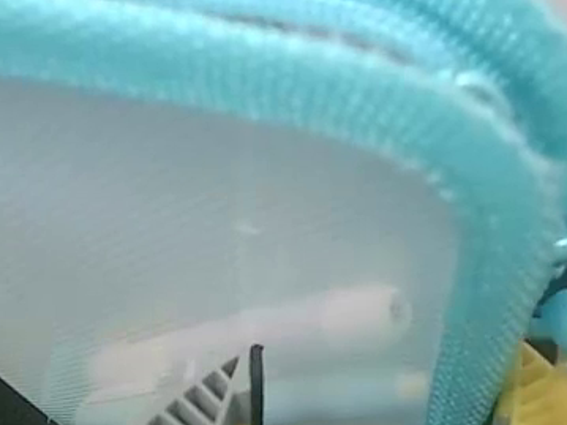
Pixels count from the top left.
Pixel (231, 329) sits 0.154m from the camera.
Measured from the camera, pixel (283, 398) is 0.157m away.
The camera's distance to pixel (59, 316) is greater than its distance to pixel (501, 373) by 0.055m.
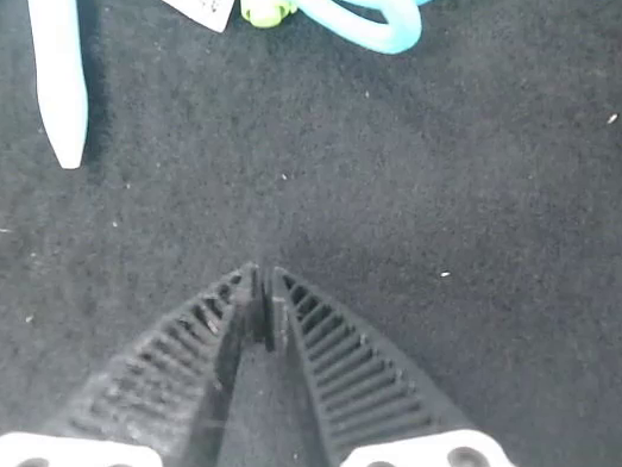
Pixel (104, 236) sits 0.155m from the camera.
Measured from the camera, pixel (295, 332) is 0.112m away.
